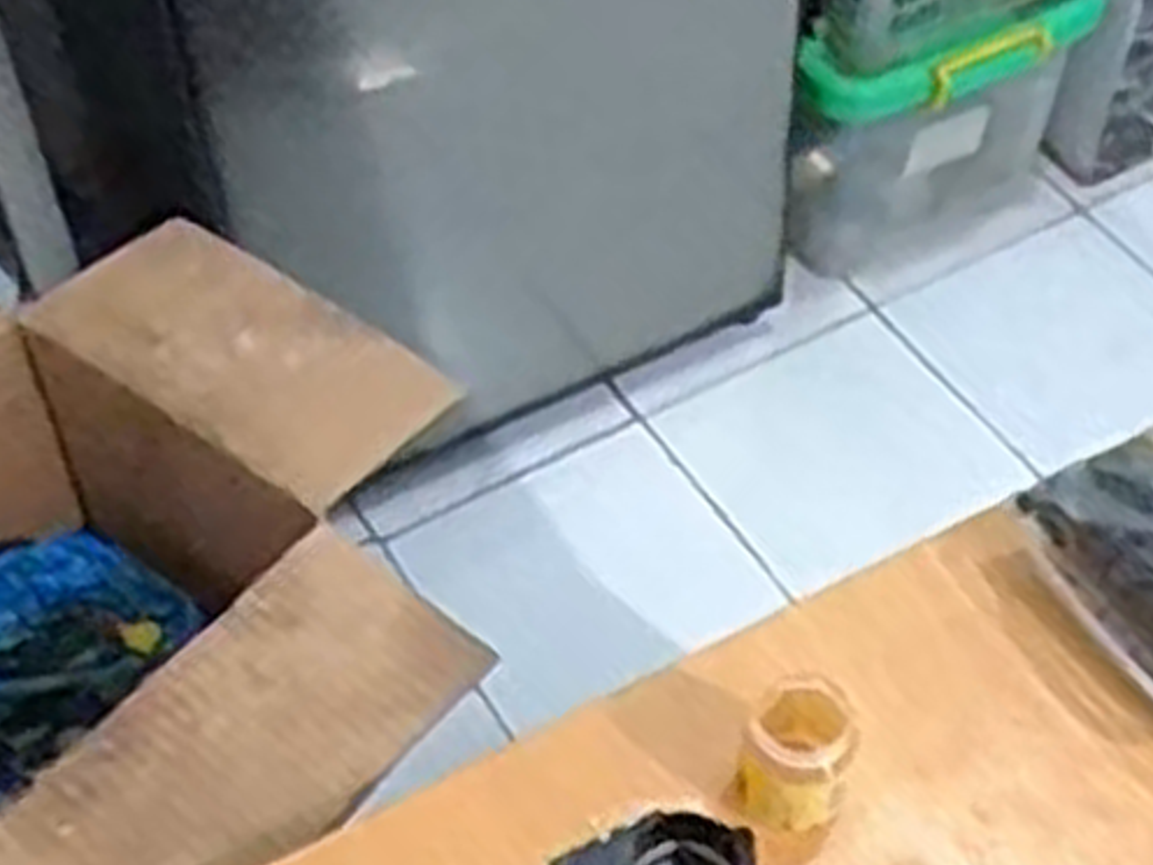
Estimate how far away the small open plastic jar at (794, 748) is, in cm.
70.9
